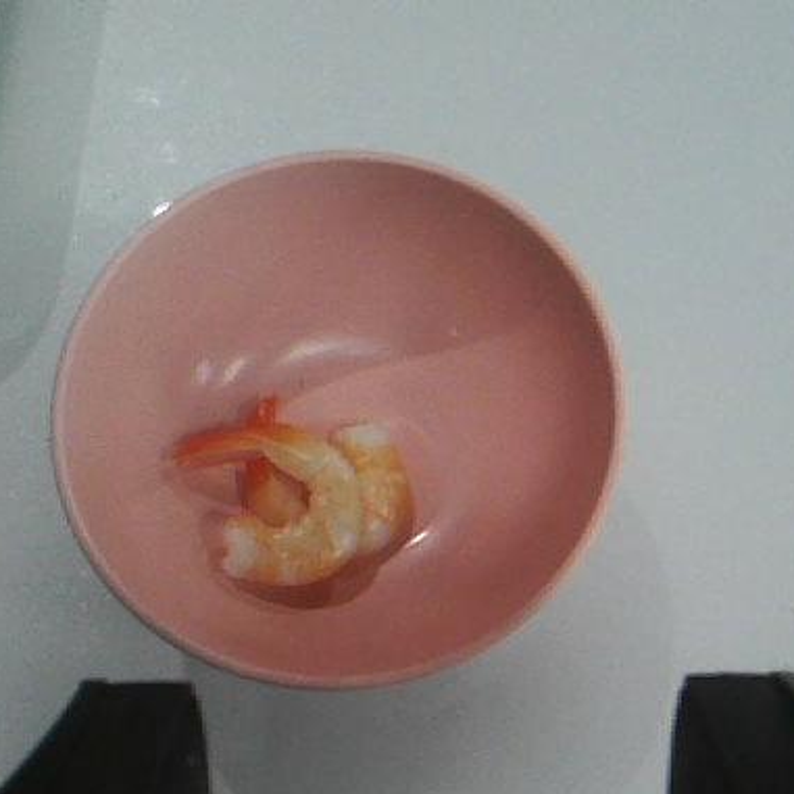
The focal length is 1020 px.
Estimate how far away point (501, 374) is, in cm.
28.8
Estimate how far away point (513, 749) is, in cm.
28.0
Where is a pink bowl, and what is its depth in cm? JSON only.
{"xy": [361, 286], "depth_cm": 29.4}
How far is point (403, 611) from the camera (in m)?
0.28
